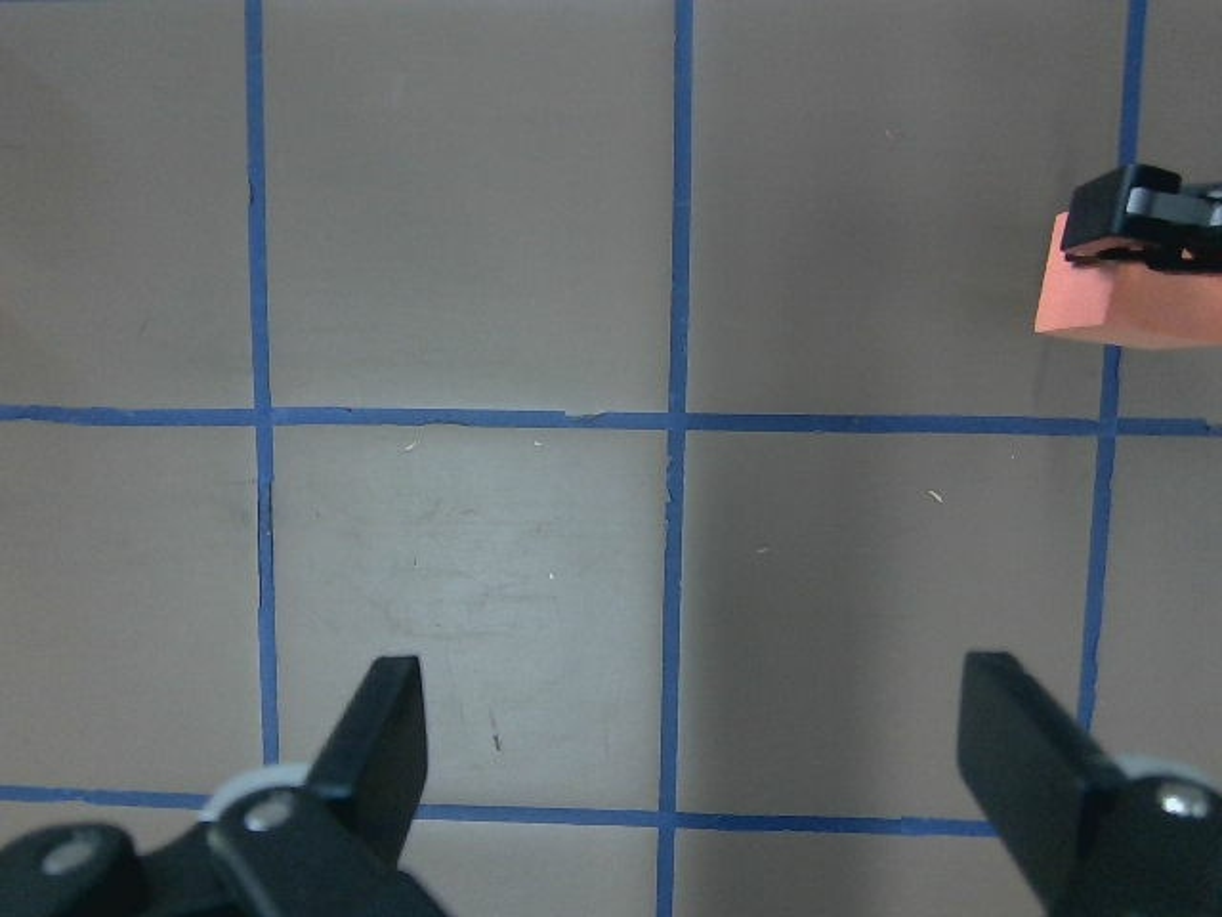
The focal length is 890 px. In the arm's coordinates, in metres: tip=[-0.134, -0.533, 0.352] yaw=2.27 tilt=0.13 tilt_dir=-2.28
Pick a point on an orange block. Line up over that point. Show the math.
Orange block: pixel (1127, 304)
Spot straight below the gripper: (674, 474)
Error right in the picture: about 0.189 m
Error up in the picture: about 0.082 m
Picture right, in the arm's axes = (cos(yaw), sin(yaw)) = (cos(2.27), sin(2.27)) = (-0.644, 0.765)
Picture up, in the arm's axes = (-sin(yaw), cos(yaw)) = (-0.765, -0.644)
Move = error right * picture right + error up * picture up = 0.189 * (-0.644, 0.765) + 0.082 * (-0.765, -0.644) = (-0.184, 0.092) m
Goal = tip + move = (-0.134, -0.533) + (-0.184, 0.092) = (-0.318, -0.441) m
Distance to move = sqrt((-0.184)^2 + 0.092^2) = 0.206 m
Lined up to begin with (within 0.02 m)? 0.206 >= 0.02, so no
